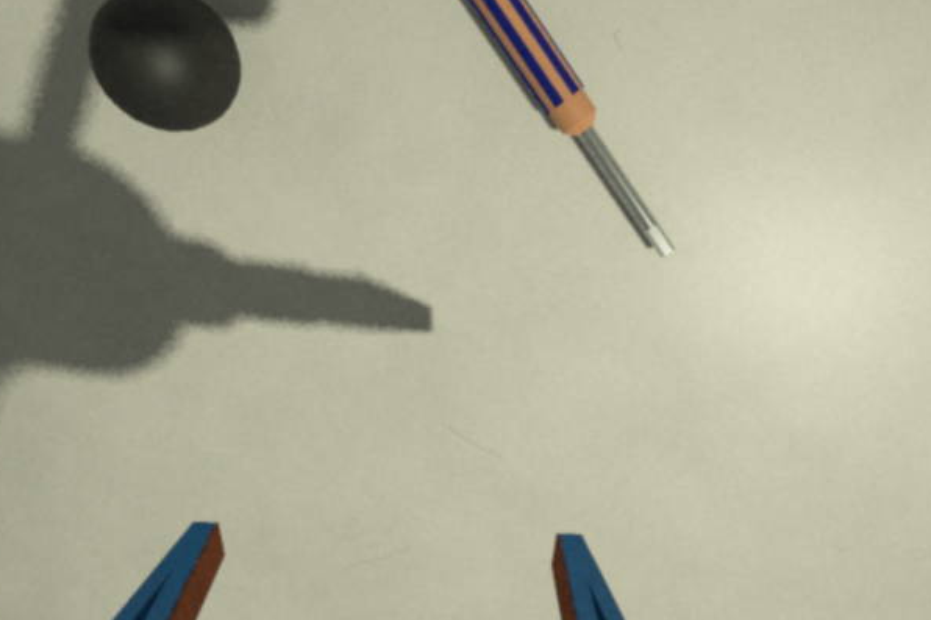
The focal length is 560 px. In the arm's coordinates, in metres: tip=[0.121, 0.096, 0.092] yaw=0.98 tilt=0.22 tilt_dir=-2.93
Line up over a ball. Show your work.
Ball: at (164, 57)
Spot straight below the gripper: (456, 364)
Offset right in the picture ~ -0.076 m
Offset up in the picture ~ 0.095 m
Picture right, in the arm's axes = (cos(yaw), sin(yaw)) = (cos(0.98), sin(0.98)) = (0.557, 0.830)
Picture up, in the arm's axes = (-sin(yaw), cos(yaw)) = (-0.830, 0.557)
Move = offset right * picture right + offset up * picture up = -0.076 * (0.557, 0.830) + 0.095 * (-0.830, 0.557) = (-0.121, -0.010) m
Target = tip + move = (0.121, 0.096) + (-0.121, -0.010) = (0.000, 0.086) m
Distance to move = sqrt((-0.121)**2 + (-0.010)**2) = 0.121 m
Lined up already (within 0.02 m)? 0.121 >= 0.02, so no
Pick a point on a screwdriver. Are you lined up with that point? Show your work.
Screwdriver: at (547, 74)
Spot straight below the gripper: (456, 364)
Offset right in the picture ~ 0.023 m
Offset up in the picture ~ 0.096 m
Picture right, in the arm's axes = (cos(yaw), sin(yaw)) = (cos(0.98), sin(0.98)) = (0.557, 0.830)
Picture up, in the arm's axes = (-sin(yaw), cos(yaw)) = (-0.830, 0.557)
Move = offset right * picture right + offset up * picture up = 0.023 * (0.557, 0.830) + 0.096 * (-0.830, 0.557) = (-0.067, 0.073) m
Target = tip + move = (0.121, 0.096) + (-0.067, 0.073) = (0.054, 0.169) m
Distance to move = sqrt((-0.067)**2 + 0.073**2) = 0.099 m
Lined up (within 0.02 m)? 0.099 >= 0.02, so no
